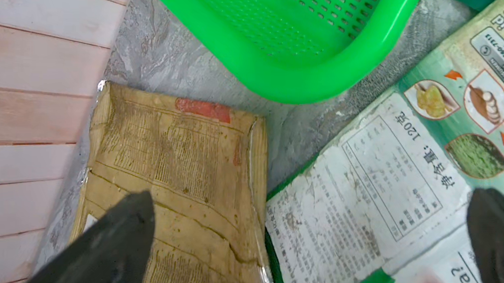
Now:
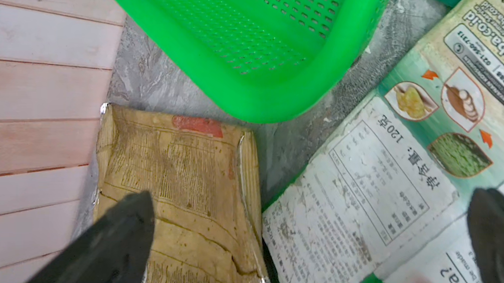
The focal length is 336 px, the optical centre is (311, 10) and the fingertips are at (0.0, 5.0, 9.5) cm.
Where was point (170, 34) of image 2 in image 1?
[192, 10]
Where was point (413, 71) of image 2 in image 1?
[436, 70]
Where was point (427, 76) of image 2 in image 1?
[451, 75]
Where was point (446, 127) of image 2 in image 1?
[465, 127]
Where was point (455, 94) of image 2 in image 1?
[478, 95]
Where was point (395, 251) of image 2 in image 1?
[405, 247]
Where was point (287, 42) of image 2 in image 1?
[305, 32]
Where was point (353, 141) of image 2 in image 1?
[368, 136]
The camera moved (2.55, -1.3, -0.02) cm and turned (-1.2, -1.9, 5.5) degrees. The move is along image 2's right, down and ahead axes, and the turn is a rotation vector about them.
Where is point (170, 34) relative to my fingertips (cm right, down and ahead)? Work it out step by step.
Match in image 1: (192, 10)
Lens distortion: small
Corrected for the turn = (192, 10) rotated by (1.2, 1.9, -5.5) degrees = (205, 14)
Parallax in x = 205 - 170 = 35 px
Pixels from centre = 205 - 311 = -106 px
Depth = (focal length · move right - pixels from centre · move ahead) / parallax = (336 · 2.55 - (-106) · (-0.02)) / 35 = (856.8 - 2.12) / 35 = 854.68 / 35 = 24.4 cm
Right of the camera ≈ -10.3 cm
Down from the camera ≈ 1.6 cm
From the fingertips = (right, down, depth) - fingertips = (-10.3, 1.6, 24.4) - (0.0, 5.0, 9.5) = (-10.3, -3.4, 14.9) cm
Between the fingers? no
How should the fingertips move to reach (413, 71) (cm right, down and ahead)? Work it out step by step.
Match in image 1: (436, 70)
Lens distortion: small
Corrected for the turn = (436, 70) rotated by (1.2, 1.9, -5.5) degrees = (453, 51)
Parallax in x = 453 - 413 = 40 px
Pixels from centre = 453 - 311 = 142 px
Depth = (focal length · move right - pixels from centre · move ahead) / parallax = (336 · 2.55 - 142 · (-0.02)) / 40 = (856.8 - (-2.84)) / 40 = 859.64 / 40 = 21.5 cm
Right of the camera ≈ 6.5 cm
Down from the camera ≈ 3.6 cm
From the fingertips = (right, down, depth) - fingertips = (6.5, 3.6, 21.5) - (0.0, 5.0, 9.5) = (6.5, -1.4, 12.0) cm
Between the fingers? no
